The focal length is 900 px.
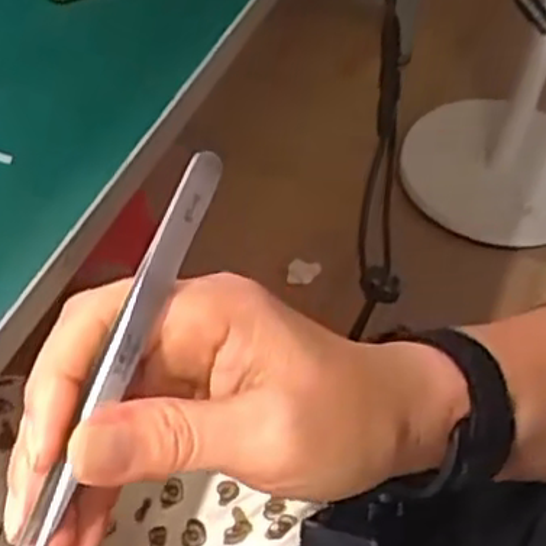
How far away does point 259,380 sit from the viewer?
0.853 feet

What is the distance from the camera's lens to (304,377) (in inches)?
10.23

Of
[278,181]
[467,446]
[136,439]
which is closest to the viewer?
[136,439]

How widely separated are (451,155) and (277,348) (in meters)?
1.115

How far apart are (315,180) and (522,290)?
1.313 ft

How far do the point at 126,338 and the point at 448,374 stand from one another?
11.9cm

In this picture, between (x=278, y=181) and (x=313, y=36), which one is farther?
(x=278, y=181)

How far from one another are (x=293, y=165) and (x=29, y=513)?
1244mm

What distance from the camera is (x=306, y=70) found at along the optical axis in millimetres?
1340

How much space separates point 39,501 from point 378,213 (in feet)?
1.459

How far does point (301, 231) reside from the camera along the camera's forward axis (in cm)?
153.2

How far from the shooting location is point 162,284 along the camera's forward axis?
0.816 ft

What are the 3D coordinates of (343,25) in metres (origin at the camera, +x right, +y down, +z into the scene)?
(0.103, -0.361, 1.305)

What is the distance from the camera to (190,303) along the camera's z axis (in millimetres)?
253

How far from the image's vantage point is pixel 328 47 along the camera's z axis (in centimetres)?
131.8

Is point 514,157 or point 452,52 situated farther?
point 452,52

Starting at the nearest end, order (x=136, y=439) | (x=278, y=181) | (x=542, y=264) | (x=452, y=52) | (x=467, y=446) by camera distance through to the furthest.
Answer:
(x=136, y=439), (x=467, y=446), (x=542, y=264), (x=278, y=181), (x=452, y=52)

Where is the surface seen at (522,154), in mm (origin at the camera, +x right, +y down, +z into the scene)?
(370, -177, 1356)

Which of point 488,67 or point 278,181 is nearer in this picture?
point 278,181

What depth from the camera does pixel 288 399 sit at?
0.824 ft

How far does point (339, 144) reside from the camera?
4.827 ft

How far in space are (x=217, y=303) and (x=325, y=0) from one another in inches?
41.71

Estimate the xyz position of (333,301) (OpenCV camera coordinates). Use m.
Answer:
(0.081, 0.039, 1.217)
